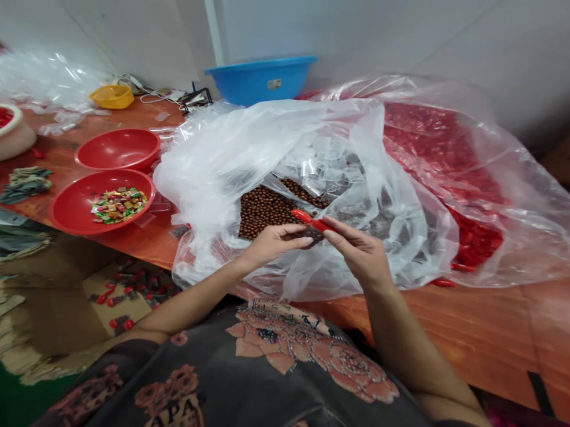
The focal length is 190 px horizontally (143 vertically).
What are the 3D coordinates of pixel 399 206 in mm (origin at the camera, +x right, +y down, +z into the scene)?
(223, -18, 418)

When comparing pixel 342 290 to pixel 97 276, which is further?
pixel 97 276

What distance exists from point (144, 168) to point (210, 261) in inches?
17.14

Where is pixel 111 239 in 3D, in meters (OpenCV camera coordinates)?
(-0.468, 0.096, 0.431)

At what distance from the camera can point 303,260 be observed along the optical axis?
0.347m

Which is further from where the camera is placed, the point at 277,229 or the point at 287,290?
the point at 287,290

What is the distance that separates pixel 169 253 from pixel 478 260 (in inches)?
28.67

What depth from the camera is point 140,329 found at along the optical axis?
0.236m

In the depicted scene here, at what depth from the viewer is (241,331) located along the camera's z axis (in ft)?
0.657

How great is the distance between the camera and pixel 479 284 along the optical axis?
474 mm

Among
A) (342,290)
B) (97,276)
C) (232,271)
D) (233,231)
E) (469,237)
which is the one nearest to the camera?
(232,271)

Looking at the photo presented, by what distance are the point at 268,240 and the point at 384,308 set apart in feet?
0.662

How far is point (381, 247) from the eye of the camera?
0.280 m

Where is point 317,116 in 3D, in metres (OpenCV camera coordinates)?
(0.061, -0.257, 0.392)

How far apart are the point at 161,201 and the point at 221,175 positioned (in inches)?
11.64

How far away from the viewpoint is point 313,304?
40.4 cm

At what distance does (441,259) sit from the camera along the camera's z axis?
0.401 metres

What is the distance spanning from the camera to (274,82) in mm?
486

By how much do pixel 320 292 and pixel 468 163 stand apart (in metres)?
0.667

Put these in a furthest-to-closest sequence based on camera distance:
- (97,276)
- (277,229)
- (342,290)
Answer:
1. (97,276)
2. (342,290)
3. (277,229)

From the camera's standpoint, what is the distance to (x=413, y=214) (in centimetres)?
39.2

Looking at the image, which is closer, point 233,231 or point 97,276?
point 233,231

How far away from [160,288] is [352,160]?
91.7 cm
